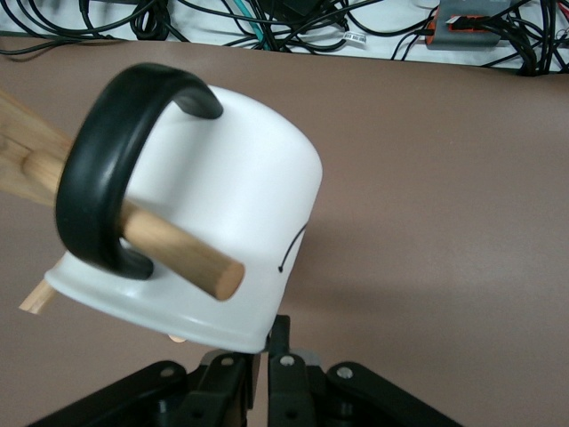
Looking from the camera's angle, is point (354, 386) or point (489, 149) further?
point (489, 149)

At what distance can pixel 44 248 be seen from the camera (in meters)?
0.401

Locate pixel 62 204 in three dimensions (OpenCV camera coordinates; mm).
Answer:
(-49, -3, 75)

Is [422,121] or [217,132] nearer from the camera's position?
[217,132]

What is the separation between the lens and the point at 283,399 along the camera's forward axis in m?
0.091

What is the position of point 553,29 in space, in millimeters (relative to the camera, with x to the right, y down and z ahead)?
(348, -245, 449)

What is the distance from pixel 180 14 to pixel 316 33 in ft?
0.614

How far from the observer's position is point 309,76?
0.452 metres

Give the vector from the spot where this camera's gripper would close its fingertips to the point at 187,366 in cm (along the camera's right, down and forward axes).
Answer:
(-10.2, 10.5, 22.1)

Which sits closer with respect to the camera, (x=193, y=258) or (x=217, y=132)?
(x=193, y=258)

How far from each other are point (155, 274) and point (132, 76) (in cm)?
6.2

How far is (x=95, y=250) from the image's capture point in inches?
3.16

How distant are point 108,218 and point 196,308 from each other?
52 mm

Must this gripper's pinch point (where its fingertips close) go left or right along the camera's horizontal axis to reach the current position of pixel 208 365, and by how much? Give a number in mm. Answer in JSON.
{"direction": "left", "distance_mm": 18}

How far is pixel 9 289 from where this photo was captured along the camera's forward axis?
1.283 feet

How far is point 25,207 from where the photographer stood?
40.8cm

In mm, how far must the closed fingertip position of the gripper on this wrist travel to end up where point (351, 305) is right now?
259

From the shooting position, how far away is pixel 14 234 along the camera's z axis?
0.402m

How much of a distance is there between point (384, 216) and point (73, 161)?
1.273 feet

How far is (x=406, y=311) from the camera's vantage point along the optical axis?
16.01 inches

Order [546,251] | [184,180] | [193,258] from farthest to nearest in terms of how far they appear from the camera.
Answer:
[546,251] > [184,180] > [193,258]

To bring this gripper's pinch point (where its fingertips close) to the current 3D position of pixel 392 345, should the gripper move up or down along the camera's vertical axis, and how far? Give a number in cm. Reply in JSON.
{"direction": "down", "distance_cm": 8.7}

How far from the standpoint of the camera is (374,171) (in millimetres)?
434

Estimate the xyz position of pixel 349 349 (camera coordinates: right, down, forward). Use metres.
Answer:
(0.072, 0.152, 0.396)

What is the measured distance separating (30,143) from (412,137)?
42.4cm

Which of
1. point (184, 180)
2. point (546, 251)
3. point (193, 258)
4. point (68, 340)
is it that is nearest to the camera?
point (193, 258)

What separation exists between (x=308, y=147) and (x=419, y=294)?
326 millimetres
